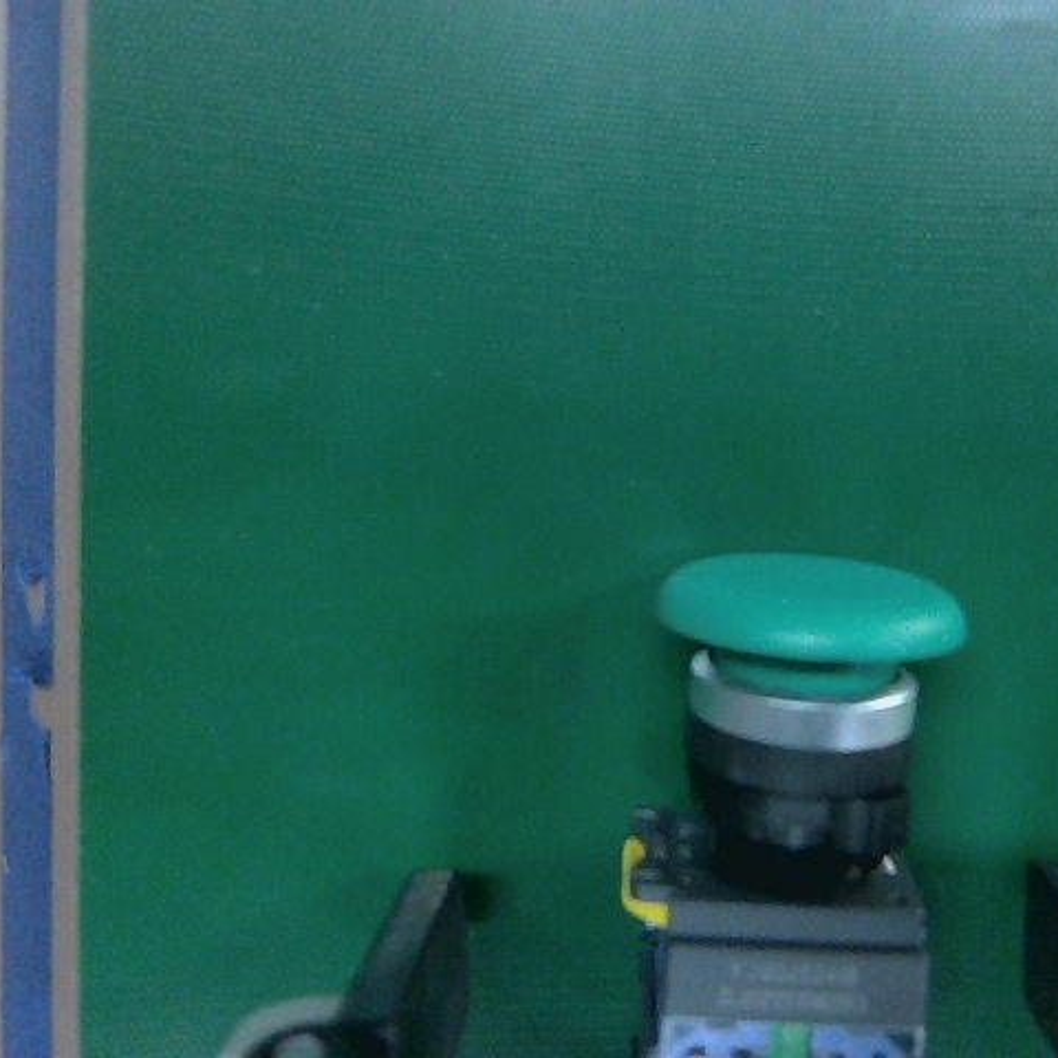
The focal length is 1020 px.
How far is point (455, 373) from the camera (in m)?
0.14
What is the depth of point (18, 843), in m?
0.21
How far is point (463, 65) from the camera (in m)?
0.13
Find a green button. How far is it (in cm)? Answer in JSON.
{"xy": [799, 627], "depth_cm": 12.5}
